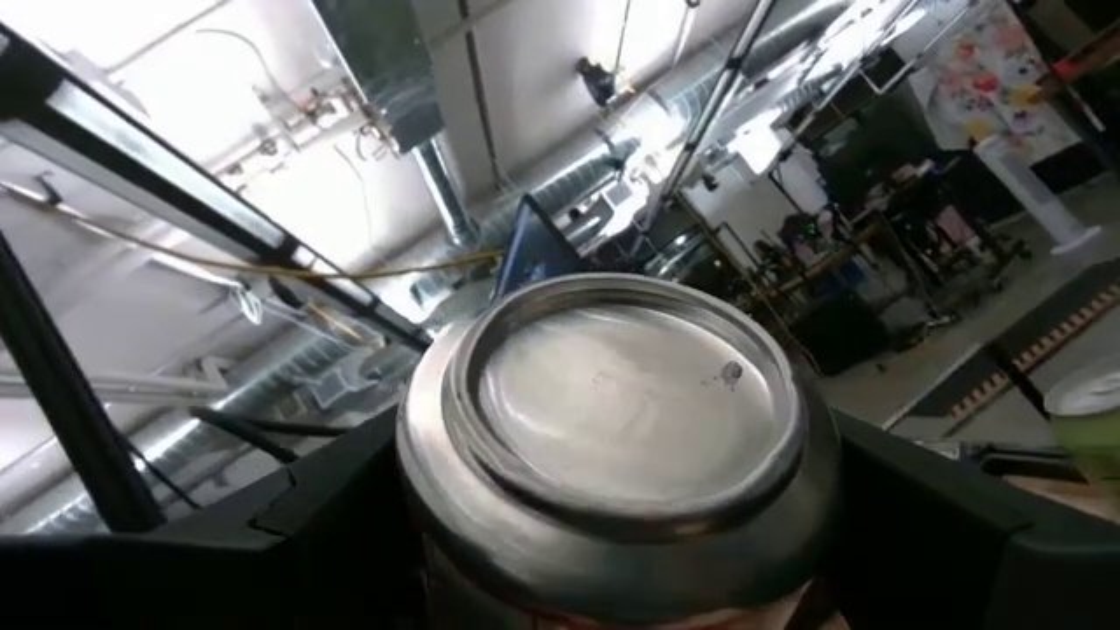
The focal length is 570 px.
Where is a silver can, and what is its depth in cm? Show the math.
Pixel: (620, 443)
Edges: (399, 453), (837, 448)
Size in pixels = √((837 − 399)² + (453 − 448)²) = 438 px
Real size ≈ 6.3 cm
Depth = focal length × real size ÷ size in pixels = 570 × 6.3 ÷ 438 = 8.2 cm
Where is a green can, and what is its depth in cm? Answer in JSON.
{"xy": [1082, 399], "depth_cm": 27.0}
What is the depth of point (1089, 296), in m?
2.922
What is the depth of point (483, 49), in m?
3.263
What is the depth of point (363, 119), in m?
2.957
